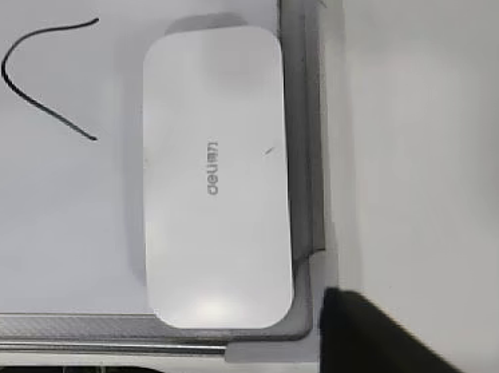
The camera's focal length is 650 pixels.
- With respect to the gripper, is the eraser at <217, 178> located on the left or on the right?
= right
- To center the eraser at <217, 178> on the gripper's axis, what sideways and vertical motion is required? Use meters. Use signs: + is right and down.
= 0.031, 0.034
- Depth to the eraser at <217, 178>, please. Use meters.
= 0.277
